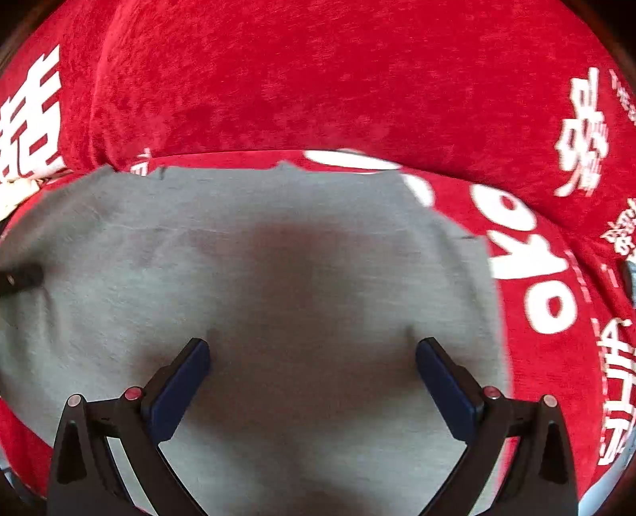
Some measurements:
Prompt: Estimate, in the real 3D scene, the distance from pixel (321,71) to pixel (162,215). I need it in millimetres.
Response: 181 mm

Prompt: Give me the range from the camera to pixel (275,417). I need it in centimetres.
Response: 10.4 cm

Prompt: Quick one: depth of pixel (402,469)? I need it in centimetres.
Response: 8.7 cm

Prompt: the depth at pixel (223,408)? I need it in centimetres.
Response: 10.4 cm

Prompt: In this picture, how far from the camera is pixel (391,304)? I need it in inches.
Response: 5.7 in

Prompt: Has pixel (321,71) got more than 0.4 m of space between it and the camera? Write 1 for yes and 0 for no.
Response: 0

